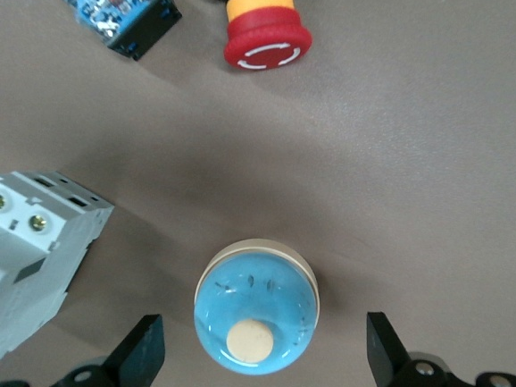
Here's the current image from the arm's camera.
From this photo, how wide is the blue bell at (255, 306)? [inches] Number only. 2.3
Where along the depth axis is the blue bell at (255, 306), counting from the camera? [inches] Number only. 5.8
